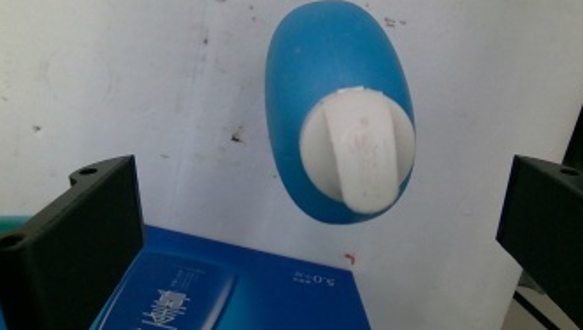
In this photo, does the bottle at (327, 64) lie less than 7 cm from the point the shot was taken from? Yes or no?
No
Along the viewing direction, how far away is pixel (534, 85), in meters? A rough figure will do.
About 0.29 m
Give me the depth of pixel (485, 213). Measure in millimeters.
About 313 mm
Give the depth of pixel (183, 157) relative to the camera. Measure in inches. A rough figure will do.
About 12 in
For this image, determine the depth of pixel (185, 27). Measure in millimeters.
About 280 mm
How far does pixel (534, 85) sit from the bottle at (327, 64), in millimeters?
About 247 mm
